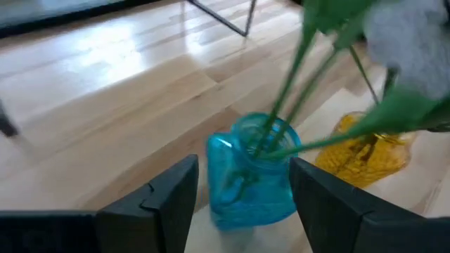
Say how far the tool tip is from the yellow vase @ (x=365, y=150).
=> Roughly 17.7 centimeters
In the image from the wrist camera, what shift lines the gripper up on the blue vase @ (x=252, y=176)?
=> 0.7 centimeters to the right, 2.7 centimeters down
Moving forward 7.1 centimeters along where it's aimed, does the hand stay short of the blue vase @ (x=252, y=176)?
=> No
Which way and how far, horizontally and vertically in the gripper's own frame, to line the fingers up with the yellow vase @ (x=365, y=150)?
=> 13.0 centimeters to the right, 4.4 centimeters down
